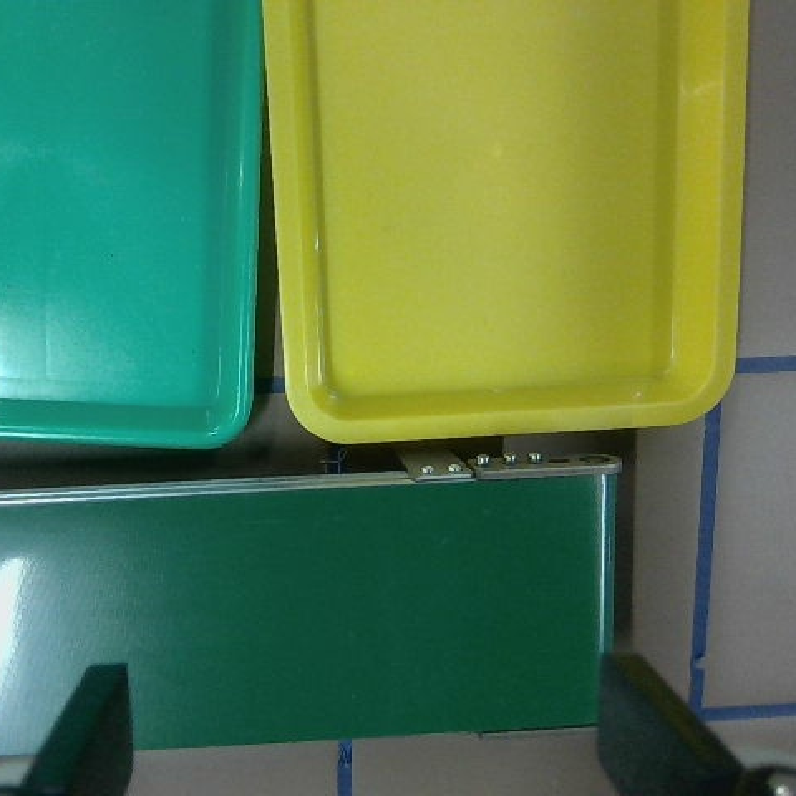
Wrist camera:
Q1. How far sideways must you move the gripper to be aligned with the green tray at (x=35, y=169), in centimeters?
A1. left: 16.9 cm

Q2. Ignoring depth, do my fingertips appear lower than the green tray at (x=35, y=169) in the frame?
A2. yes

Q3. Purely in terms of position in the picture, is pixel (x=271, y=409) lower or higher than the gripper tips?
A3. higher

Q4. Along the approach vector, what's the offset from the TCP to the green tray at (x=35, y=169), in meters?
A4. about 0.310 m

